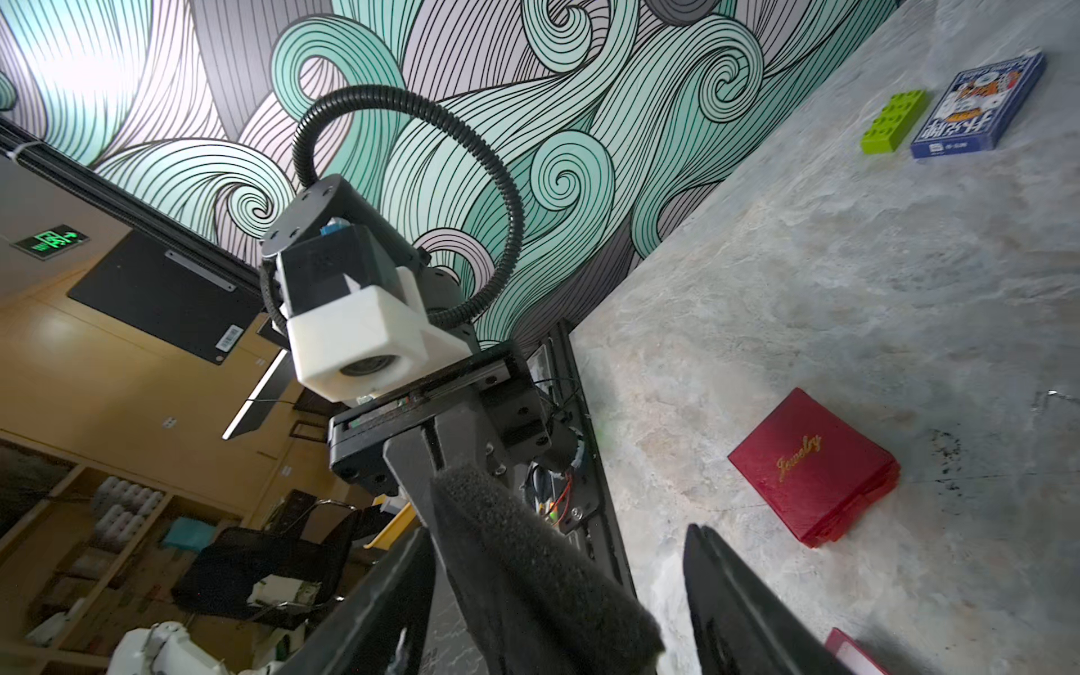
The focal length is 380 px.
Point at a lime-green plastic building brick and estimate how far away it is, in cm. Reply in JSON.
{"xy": [890, 127], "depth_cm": 43.0}
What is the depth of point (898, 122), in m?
0.428
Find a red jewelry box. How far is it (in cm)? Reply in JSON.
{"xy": [811, 465], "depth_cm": 29.4}
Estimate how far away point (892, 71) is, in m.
0.493
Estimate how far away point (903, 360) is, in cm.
31.7
